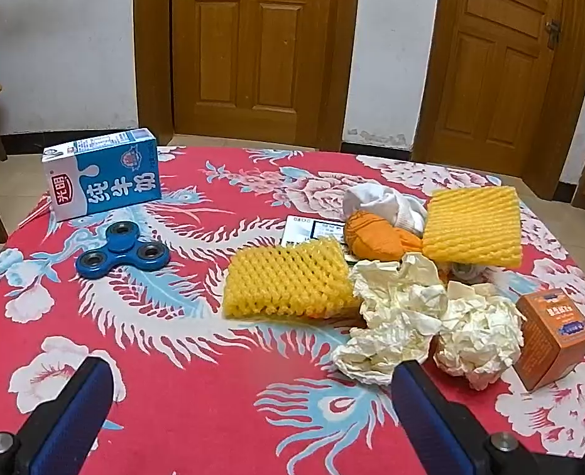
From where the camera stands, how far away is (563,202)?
1.947m

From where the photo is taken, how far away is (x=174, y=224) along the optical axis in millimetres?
326

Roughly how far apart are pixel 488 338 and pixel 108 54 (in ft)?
6.242

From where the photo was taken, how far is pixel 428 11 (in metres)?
1.441

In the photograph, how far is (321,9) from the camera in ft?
5.315

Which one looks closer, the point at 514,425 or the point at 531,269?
the point at 514,425

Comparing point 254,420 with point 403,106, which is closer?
point 254,420

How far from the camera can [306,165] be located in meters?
0.456

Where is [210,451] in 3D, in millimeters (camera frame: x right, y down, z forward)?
(-38, 105, 165)

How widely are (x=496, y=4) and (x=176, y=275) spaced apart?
216.5 centimetres

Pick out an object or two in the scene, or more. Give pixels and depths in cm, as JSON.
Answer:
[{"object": "blue spinner", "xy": [122, 253], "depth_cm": 27.2}, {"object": "red floral tablecloth", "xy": [196, 407], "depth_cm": 18.5}, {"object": "orange box", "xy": [555, 338], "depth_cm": 18.8}, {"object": "milk carton", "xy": [102, 174], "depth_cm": 31.8}]

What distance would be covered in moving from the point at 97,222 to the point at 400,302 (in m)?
0.266

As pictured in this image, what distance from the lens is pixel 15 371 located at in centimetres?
18.0

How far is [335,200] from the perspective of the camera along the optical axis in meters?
0.391

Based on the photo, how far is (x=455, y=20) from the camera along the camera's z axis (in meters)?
1.627

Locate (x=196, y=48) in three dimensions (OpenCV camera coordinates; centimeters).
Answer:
(-47.6, -98.8, 179.2)

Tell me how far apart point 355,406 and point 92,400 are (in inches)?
5.84

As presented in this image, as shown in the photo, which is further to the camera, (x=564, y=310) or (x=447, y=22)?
(x=447, y=22)
